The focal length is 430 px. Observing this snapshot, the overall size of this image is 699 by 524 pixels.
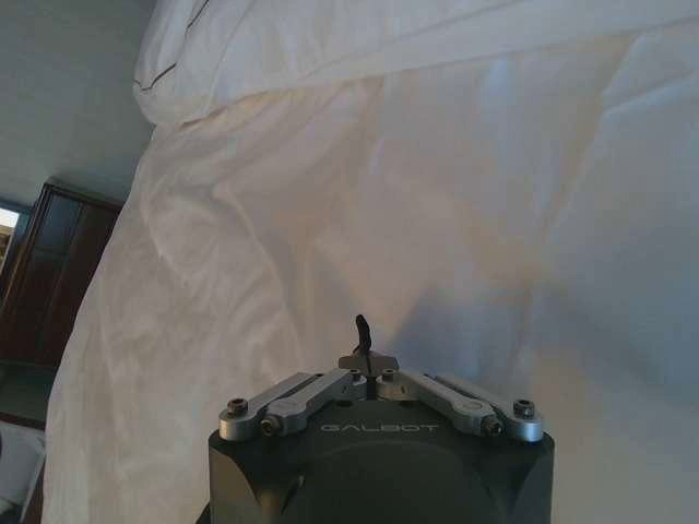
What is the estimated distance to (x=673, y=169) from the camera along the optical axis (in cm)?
16.1

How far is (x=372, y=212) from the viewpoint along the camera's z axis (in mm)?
289

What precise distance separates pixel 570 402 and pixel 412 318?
0.094m

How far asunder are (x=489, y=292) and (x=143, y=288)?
27.17 inches

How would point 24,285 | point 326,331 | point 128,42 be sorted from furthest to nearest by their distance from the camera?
point 128,42
point 24,285
point 326,331

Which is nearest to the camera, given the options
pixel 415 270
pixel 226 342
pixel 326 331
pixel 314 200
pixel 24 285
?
pixel 415 270

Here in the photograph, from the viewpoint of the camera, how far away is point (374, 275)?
0.901 feet

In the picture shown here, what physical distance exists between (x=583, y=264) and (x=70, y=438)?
40.65 inches

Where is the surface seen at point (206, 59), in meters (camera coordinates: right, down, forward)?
(-0.180, -0.268, 0.559)

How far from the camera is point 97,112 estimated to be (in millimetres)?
2821

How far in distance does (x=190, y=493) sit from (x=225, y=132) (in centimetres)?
49.3

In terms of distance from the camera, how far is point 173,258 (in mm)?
642

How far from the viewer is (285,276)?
369mm

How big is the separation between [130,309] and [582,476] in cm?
80.0

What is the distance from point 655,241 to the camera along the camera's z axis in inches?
6.23

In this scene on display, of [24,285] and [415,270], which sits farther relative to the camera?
[24,285]

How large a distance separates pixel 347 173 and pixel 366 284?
10.6 centimetres

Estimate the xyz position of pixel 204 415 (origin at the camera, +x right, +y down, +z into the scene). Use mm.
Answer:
(-144, 156, 441)

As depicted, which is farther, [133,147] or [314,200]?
[133,147]

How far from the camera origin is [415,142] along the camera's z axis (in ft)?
0.901

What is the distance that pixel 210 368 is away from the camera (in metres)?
0.456

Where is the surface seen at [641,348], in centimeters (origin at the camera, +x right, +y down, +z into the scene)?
(10.6, 3.0, 15.2)
